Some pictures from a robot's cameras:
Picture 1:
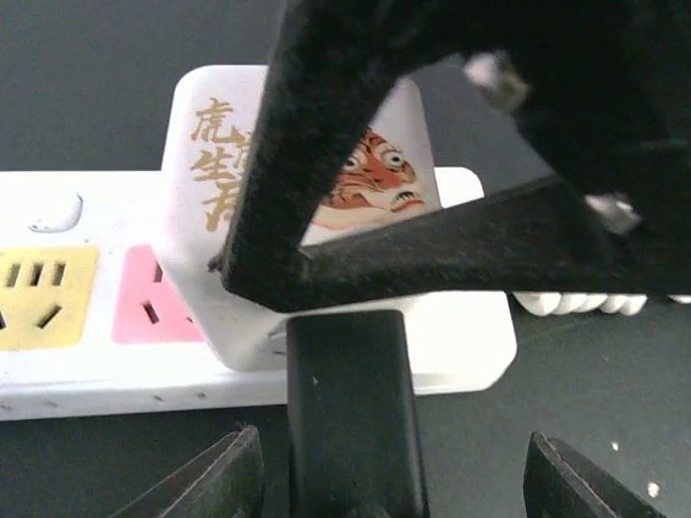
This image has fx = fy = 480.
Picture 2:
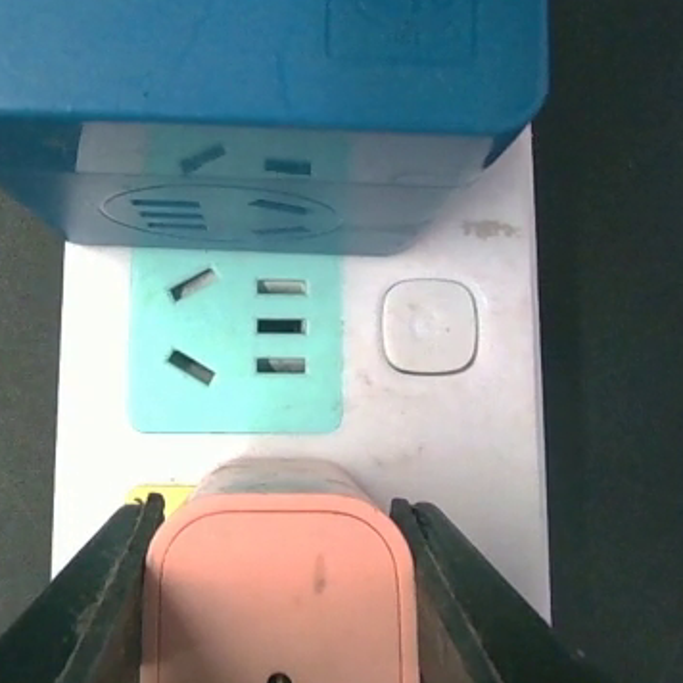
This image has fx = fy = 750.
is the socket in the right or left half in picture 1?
left
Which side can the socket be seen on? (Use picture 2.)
left
